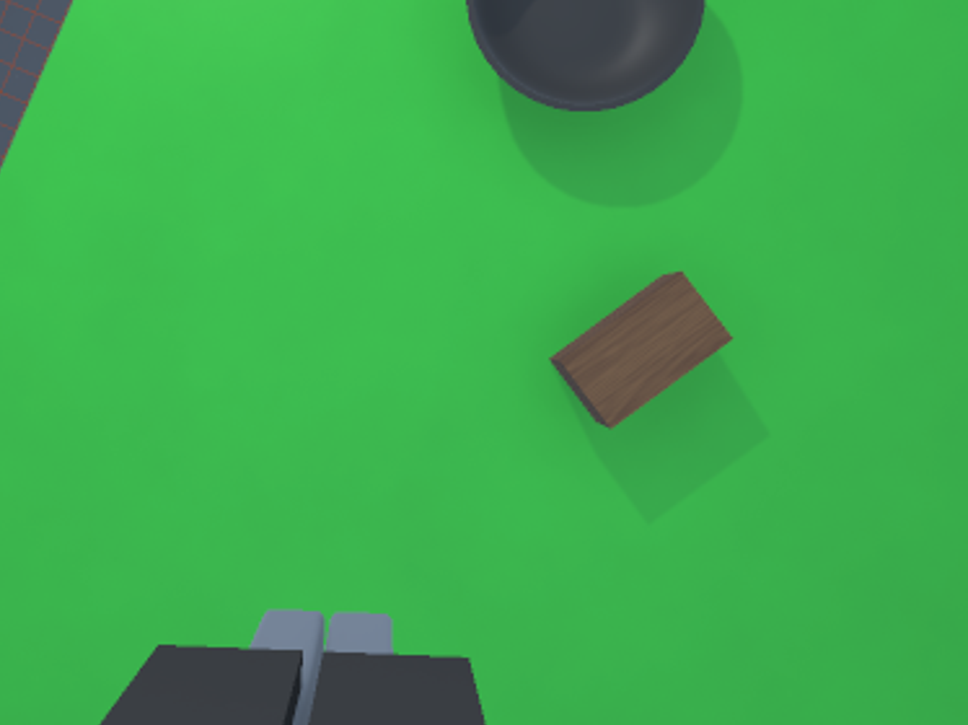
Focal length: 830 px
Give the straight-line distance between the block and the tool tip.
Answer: 22.1 cm
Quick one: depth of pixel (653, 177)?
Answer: 36.6 cm
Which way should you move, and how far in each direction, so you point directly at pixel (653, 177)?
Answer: Right by 12.8 cm, then up by 12.7 cm
